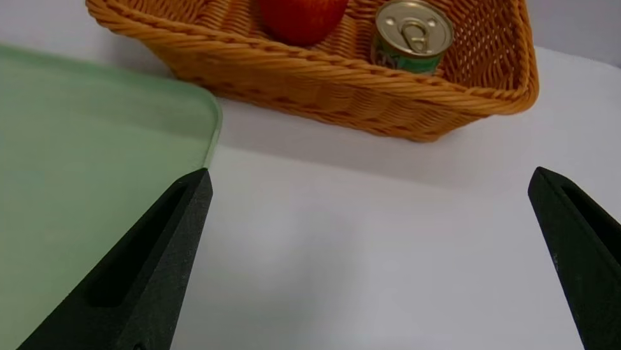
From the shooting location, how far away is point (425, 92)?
255 mm

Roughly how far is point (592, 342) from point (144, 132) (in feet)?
0.988

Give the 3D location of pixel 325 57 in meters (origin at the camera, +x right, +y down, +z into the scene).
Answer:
(0.010, -0.071, 0.255)

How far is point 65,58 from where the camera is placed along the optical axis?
329mm

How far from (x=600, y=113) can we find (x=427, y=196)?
231mm

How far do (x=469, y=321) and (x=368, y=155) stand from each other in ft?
0.474

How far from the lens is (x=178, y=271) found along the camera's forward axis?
0.314 ft

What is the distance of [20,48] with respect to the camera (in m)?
0.328

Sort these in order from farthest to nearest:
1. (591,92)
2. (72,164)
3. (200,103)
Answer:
(591,92) → (200,103) → (72,164)

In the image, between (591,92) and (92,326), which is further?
(591,92)

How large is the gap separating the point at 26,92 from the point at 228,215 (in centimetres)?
17.8

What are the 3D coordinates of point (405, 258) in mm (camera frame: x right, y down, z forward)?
(68, 59, 288)

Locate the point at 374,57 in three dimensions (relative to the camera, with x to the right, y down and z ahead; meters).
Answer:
(0.055, -0.101, 0.360)

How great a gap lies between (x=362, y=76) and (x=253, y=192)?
4.42 inches

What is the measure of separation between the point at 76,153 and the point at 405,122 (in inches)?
9.37

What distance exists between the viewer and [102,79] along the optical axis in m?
0.332

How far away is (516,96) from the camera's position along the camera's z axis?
261 mm

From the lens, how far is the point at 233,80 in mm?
312

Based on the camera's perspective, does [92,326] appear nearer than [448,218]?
Yes

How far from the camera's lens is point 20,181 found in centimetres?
28.0

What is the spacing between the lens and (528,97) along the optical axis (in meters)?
0.265

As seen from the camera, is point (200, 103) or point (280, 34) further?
point (280, 34)

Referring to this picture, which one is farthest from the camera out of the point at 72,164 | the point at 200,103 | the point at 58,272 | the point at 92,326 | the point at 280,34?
the point at 280,34
